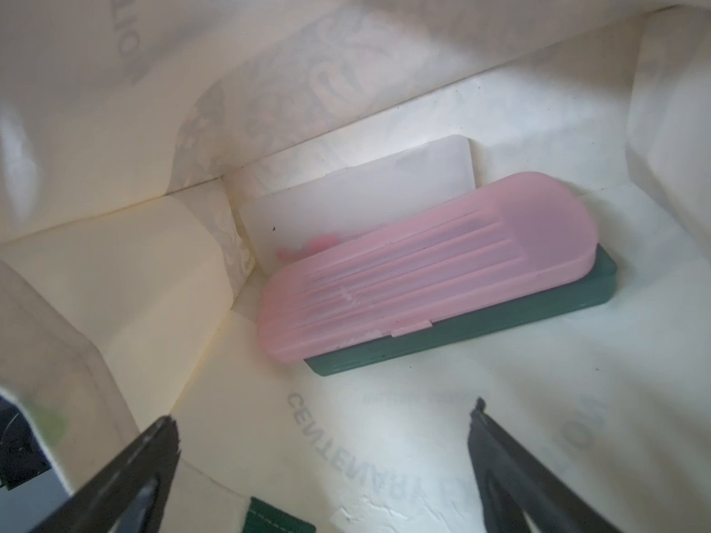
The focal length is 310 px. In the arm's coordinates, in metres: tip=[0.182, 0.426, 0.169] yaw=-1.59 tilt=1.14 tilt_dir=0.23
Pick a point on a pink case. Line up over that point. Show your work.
Pink case: pixel (505, 242)
Where the gripper would land: (408, 455)
Error right in the image ~ 0.076 m
Error up in the image ~ 0.105 m
Image right, in the arm's axes = (cos(yaw), sin(yaw)) = (cos(-1.59), sin(-1.59)) = (-0.019, -1.000)
Image up, in the arm's axes = (-sin(yaw), cos(yaw)) = (1.000, -0.019)
Move = error right * image right + error up * image up = 0.076 * (-0.019, -1.000) + 0.105 * (1.000, -0.019) = (0.104, -0.078) m
New position = tip + move = (0.182, 0.426) + (0.104, -0.078) = (0.286, 0.348) m
Distance to move = sqrt(0.104**2 + (-0.078)**2) = 0.130 m
Already lined up (within 0.02 m)? 0.130 >= 0.02, so no
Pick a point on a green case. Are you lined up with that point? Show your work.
Green case: pixel (588, 292)
Where the gripper would land: (408, 455)
Error right in the image ~ 0.109 m
Error up in the image ~ 0.074 m
Image right, in the arm's axes = (cos(yaw), sin(yaw)) = (cos(-1.59), sin(-1.59)) = (-0.019, -1.000)
Image up, in the arm's axes = (-sin(yaw), cos(yaw)) = (1.000, -0.019)
Move = error right * image right + error up * image up = 0.109 * (-0.019, -1.000) + 0.074 * (1.000, -0.019) = (0.072, -0.110) m
New position = tip + move = (0.182, 0.426) + (0.072, -0.110) = (0.254, 0.316) m
Distance to move = sqrt(0.072**2 + (-0.110)**2) = 0.131 m
Lined up (within 0.02 m)? 0.131 >= 0.02, so no
